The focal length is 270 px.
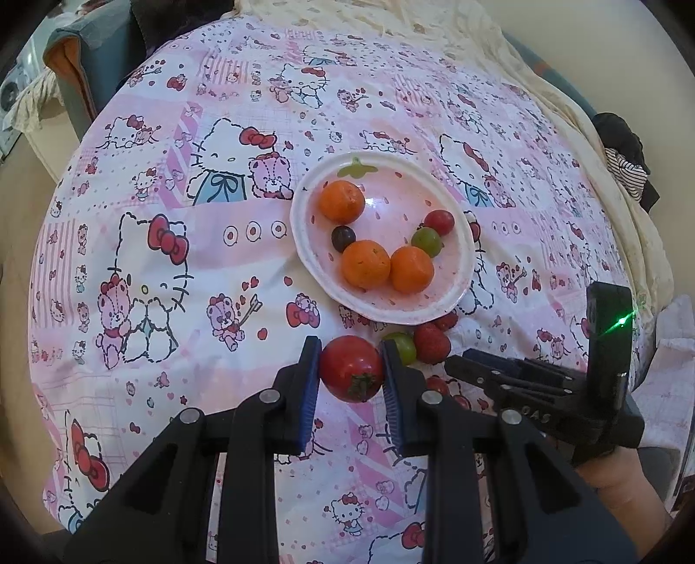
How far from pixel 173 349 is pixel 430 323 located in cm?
22.1

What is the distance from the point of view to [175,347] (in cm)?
17.2

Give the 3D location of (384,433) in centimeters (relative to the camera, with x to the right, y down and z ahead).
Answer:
(3.0, 13.3, 20.0)

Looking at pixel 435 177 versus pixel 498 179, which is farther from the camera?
pixel 498 179

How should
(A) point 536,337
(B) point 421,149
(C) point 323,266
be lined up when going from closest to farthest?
1. (C) point 323,266
2. (A) point 536,337
3. (B) point 421,149

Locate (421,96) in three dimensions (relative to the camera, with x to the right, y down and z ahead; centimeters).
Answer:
(13.1, -32.9, 39.0)

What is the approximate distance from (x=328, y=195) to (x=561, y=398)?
25.0 centimetres

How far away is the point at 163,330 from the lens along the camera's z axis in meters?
0.175

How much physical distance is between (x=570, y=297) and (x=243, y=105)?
54.3cm

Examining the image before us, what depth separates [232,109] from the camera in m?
0.265

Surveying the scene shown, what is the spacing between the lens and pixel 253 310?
0.205 meters

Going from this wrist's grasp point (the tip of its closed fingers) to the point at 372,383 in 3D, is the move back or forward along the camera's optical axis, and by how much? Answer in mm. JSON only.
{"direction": "back", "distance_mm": 30}

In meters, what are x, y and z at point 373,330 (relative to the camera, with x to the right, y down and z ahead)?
(0.021, 0.046, 0.233)

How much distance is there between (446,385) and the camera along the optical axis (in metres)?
0.230

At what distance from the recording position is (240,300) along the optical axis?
20.7 cm

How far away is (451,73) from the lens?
520mm

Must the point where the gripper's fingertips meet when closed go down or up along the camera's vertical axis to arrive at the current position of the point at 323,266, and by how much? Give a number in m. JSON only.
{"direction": "up", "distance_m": 0.046}

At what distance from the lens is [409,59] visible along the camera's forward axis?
487 millimetres

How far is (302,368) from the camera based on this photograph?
0.312 ft

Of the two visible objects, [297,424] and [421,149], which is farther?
[421,149]

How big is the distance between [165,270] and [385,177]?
0.826ft

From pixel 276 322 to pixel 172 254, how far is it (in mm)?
108

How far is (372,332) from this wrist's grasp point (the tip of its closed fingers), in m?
0.104

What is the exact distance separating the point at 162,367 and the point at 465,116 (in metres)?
0.582

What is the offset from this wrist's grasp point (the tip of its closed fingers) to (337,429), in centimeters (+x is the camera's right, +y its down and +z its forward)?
(-0.9, 8.5, 5.8)

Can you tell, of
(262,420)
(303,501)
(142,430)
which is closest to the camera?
(262,420)

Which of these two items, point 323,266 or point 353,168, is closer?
point 323,266
